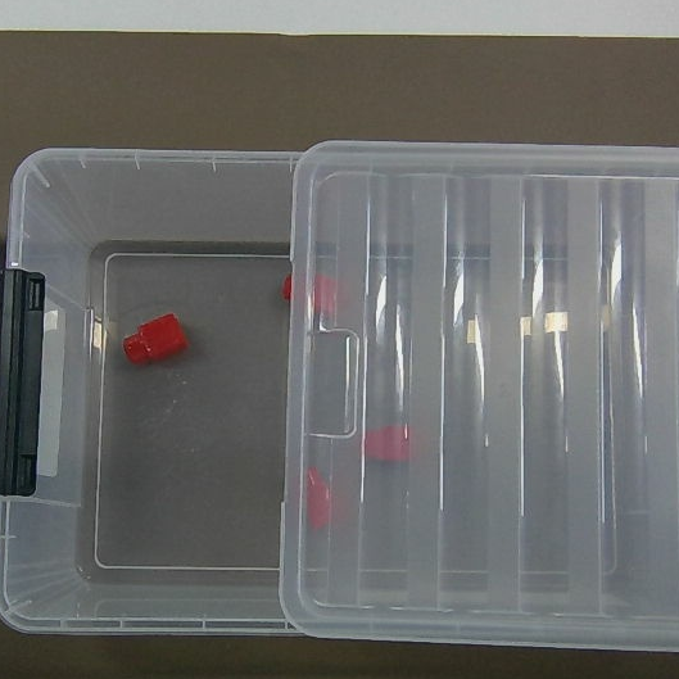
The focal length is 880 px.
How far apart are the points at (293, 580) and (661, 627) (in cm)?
27.7
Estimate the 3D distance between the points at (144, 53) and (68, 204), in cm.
18.0
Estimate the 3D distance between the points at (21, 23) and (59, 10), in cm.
4.2
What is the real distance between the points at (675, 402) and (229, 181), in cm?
46.6
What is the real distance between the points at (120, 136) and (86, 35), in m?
0.112
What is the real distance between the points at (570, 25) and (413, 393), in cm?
48.1
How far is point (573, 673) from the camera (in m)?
0.831
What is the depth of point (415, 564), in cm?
67.0
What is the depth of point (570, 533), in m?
0.674
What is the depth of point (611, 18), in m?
0.906
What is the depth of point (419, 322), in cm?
69.1
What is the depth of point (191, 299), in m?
0.874
